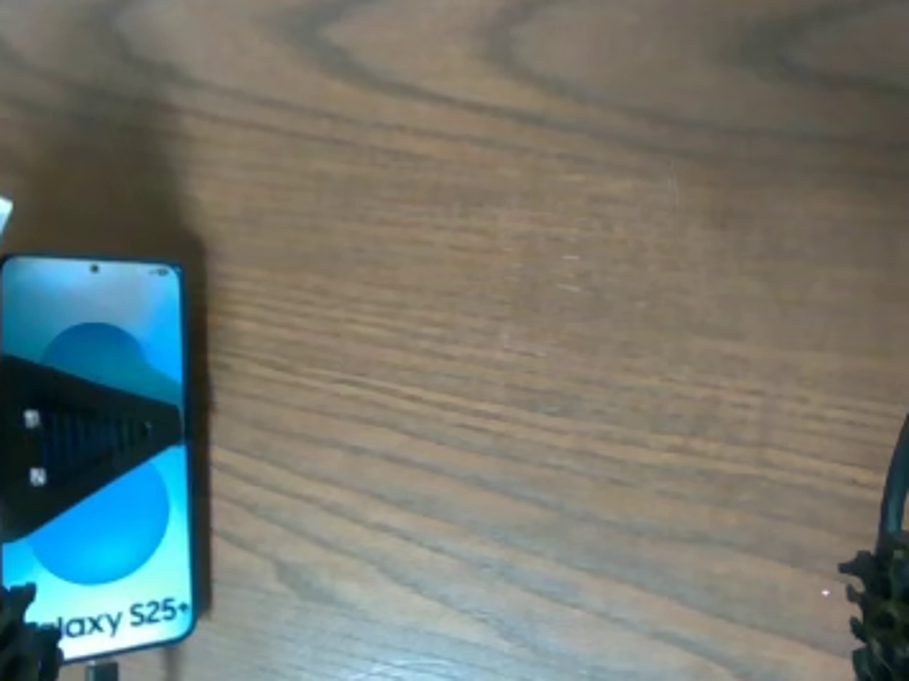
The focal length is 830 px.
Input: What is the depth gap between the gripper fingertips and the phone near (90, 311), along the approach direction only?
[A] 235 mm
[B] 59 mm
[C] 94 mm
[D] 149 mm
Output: A
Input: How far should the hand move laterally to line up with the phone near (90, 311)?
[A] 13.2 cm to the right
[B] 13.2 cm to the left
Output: B
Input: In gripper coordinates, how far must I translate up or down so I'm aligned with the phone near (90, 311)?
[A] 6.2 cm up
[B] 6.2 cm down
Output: B
